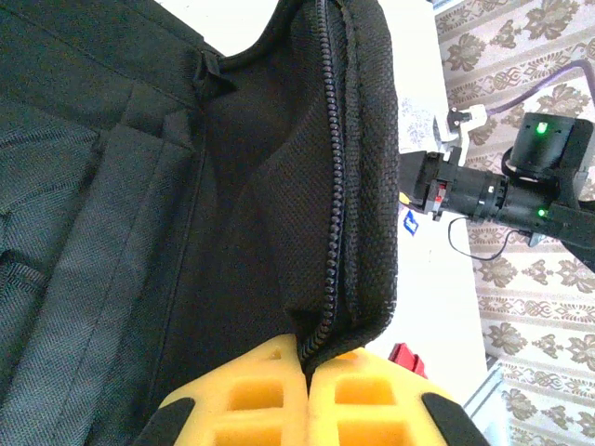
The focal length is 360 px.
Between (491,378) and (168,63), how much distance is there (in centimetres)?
77.9

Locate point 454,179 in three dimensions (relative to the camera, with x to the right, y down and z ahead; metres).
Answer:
(0.170, -0.049, 0.399)

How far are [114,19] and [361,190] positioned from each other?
210 mm

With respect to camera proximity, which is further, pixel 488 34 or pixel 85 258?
pixel 488 34

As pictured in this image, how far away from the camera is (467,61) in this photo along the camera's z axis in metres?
0.678

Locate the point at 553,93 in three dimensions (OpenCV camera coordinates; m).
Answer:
(0.416, -0.214, 0.589)

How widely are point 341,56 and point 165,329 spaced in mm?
165

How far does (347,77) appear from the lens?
80 mm

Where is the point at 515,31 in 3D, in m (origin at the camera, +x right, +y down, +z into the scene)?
(0.366, -0.329, 0.611)

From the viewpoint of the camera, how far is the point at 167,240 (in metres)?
0.200

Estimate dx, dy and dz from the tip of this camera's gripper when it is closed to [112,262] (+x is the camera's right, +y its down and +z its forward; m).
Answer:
(-0.094, -0.015, 0.082)

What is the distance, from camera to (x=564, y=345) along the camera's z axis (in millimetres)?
645

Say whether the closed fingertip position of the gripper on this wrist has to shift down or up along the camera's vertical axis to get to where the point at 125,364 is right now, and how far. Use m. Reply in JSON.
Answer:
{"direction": "down", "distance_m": 0.036}

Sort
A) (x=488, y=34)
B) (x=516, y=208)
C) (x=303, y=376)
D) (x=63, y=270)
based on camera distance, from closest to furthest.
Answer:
(x=303, y=376)
(x=63, y=270)
(x=516, y=208)
(x=488, y=34)

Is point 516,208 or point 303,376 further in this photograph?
point 516,208

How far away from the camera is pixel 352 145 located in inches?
3.03

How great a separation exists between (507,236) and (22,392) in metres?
0.738

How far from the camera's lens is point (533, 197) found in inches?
14.90

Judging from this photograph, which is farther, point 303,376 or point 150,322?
point 150,322

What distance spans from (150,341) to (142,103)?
0.442ft

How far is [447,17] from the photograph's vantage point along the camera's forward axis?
68.9 cm

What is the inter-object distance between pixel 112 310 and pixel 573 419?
2.719ft

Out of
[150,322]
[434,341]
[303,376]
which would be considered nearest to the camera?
[303,376]

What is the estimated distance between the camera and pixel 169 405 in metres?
0.063

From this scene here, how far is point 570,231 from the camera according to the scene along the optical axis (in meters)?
0.342

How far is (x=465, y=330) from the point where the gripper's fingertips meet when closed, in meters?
0.650

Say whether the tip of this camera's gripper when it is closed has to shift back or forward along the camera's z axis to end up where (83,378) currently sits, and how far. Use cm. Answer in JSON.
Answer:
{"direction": "forward", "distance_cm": 6.8}
